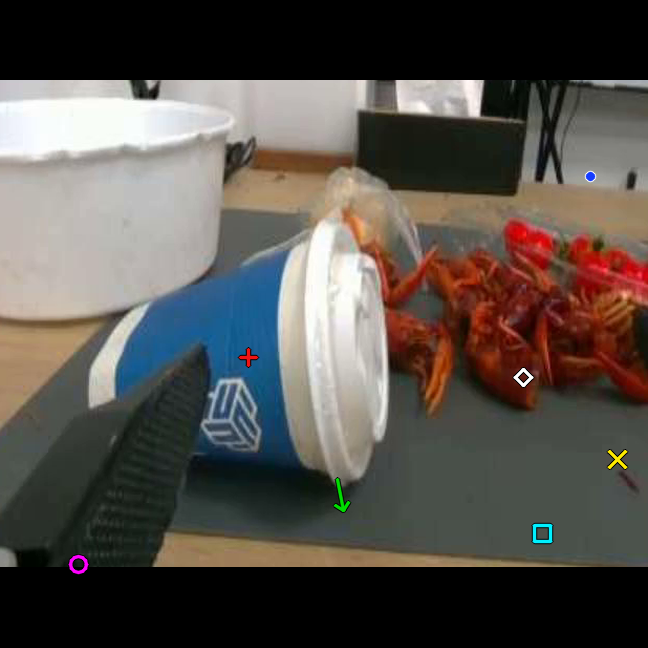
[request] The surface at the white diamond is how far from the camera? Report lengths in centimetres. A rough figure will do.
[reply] 28
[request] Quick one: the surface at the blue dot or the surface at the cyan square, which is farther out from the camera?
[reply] surface at the blue dot
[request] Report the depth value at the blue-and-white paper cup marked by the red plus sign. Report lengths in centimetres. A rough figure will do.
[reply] 21
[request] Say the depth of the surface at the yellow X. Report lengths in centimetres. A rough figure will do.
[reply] 25
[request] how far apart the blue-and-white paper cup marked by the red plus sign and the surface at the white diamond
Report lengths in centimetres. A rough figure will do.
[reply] 16
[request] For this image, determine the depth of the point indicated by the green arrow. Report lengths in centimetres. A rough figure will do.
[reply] 22
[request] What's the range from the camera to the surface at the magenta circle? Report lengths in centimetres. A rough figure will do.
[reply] 7
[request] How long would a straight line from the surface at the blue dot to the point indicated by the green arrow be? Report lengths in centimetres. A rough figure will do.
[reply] 283
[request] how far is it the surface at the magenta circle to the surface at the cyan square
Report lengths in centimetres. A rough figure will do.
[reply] 19
